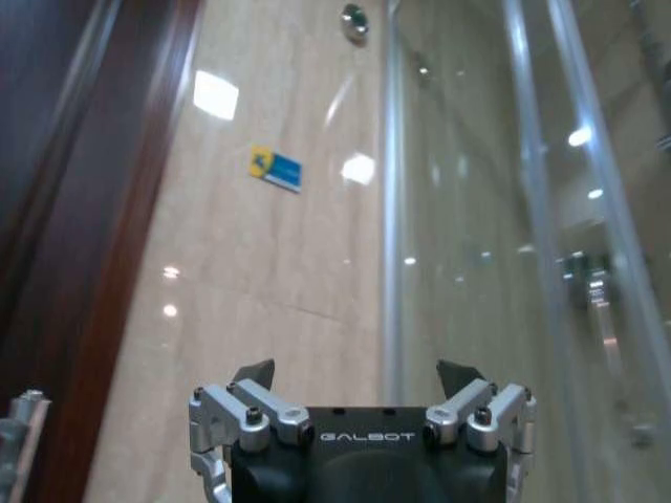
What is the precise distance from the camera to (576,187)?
49.1cm

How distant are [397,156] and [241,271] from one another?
0.48 m

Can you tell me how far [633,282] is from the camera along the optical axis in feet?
1.37

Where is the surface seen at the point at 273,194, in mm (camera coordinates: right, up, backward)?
(-142, 103, -742)

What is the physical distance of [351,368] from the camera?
0.72 meters

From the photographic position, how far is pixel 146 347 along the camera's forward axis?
0.56 m

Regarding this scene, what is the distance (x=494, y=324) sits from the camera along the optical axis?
1.805 ft

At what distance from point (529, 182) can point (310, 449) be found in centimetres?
55.7

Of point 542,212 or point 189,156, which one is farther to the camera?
point 189,156

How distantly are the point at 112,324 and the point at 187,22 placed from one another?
51.8 centimetres

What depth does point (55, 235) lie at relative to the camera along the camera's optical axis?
61.2cm

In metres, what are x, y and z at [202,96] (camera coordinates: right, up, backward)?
(-0.290, 0.258, -0.727)

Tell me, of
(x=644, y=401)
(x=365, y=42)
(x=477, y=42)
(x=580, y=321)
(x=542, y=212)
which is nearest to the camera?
(x=644, y=401)

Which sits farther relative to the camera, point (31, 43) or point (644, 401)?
point (31, 43)

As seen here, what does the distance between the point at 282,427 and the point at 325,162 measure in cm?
74.9

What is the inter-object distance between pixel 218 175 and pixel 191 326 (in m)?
0.24

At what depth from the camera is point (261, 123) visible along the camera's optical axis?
2.546 feet

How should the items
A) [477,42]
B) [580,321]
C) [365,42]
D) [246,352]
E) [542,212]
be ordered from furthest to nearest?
[365,42] > [477,42] > [246,352] > [542,212] > [580,321]

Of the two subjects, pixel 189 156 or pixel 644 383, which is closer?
pixel 644 383

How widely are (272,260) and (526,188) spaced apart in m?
0.48

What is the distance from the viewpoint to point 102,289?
1.761 feet

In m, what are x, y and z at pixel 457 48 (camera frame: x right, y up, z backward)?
(0.294, 0.385, -0.831)

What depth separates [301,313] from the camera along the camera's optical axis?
700mm
